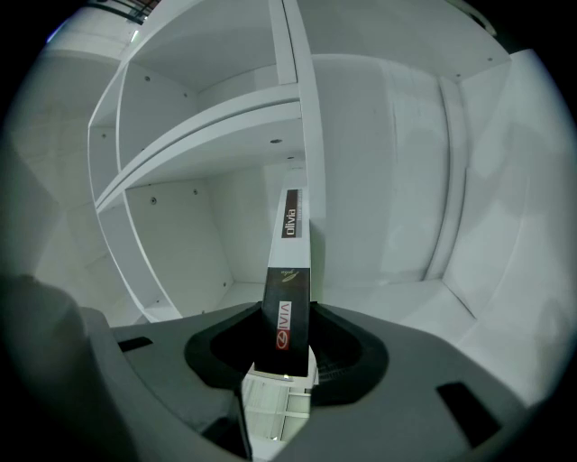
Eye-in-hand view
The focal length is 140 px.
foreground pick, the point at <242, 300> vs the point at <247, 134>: The point at <247, 134>
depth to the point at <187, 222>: 299 millimeters
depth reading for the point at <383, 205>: 324 millimeters
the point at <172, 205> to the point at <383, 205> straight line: 528 millimeters
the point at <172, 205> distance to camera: 254 millimeters
